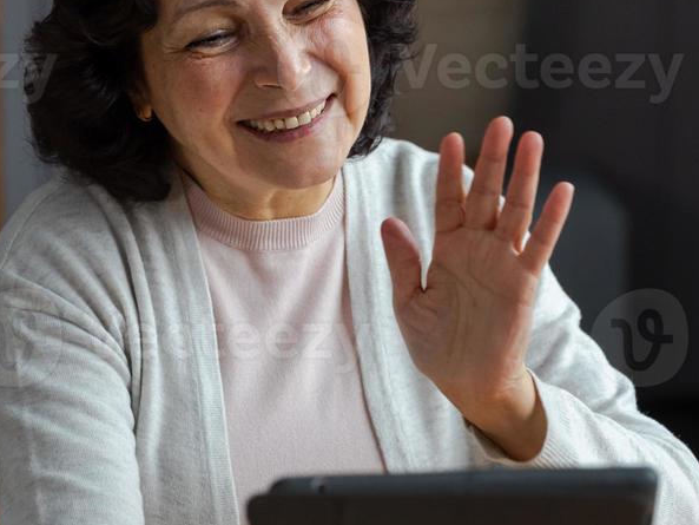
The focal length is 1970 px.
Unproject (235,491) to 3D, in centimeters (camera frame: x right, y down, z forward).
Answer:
(-9, 19, 160)

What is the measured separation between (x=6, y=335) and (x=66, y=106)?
0.22 m

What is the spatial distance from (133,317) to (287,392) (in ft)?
0.49

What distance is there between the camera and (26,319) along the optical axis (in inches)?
61.8

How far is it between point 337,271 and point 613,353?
7.83 ft

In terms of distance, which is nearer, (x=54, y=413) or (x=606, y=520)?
(x=606, y=520)

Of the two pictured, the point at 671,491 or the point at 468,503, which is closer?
the point at 468,503

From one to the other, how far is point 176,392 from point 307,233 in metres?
0.20

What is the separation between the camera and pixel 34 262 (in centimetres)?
161

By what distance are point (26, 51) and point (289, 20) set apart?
0.26 m

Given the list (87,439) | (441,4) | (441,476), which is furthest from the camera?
(441,4)

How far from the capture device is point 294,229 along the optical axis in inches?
67.2

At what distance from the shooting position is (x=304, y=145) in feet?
5.29

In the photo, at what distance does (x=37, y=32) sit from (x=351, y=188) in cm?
30

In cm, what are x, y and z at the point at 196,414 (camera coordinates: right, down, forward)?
(-12, 12, 160)

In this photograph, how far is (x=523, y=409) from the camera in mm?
1455

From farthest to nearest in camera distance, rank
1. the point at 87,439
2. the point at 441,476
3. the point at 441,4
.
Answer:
1. the point at 441,4
2. the point at 87,439
3. the point at 441,476

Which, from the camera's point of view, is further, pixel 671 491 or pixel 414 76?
pixel 414 76

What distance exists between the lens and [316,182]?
164cm

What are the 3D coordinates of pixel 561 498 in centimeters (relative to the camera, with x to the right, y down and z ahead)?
(11, 13, 106)

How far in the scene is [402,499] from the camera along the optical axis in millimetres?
1052

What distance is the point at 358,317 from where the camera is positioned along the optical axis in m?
1.69

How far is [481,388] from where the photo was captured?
1.44 metres
